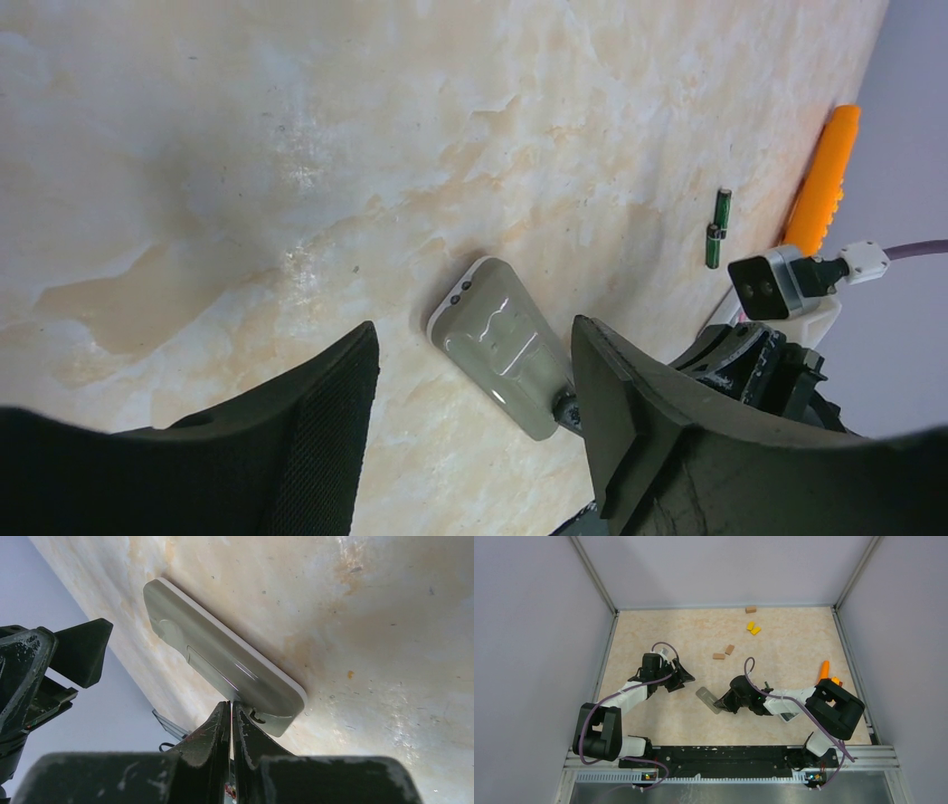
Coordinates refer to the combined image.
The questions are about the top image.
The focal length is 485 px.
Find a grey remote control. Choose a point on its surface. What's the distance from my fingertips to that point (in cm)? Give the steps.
Where the fingertips would meet: at (481, 331), depth ≈ 14.9 cm
Grey remote control: at (498, 346), depth ≈ 22.4 cm
Ahead = object depth − fingertip depth = 22.4 − 14.9 = 7.5 cm
Right of the fingertips ≈ 0.7 cm
Down from the fingertips ≈ 1.7 cm
Straight-line distance = √(ahead² + right² + down²) = √(7.5² + 0.7² + 1.7²) = 7.7 cm
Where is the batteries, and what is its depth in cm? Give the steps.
Position in the image: (723, 210)
Edges: (709, 268), (725, 189)
Span in the image = √((725 − 709)² + (268 − 189)²) = 81 px
Real span ≈ 7.0 cm
Depth = focal length × real span ÷ span in the image = 485 × 7.0 ÷ 81 = 41.9 cm
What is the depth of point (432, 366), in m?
0.23
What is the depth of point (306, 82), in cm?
14.9
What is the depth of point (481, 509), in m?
0.29
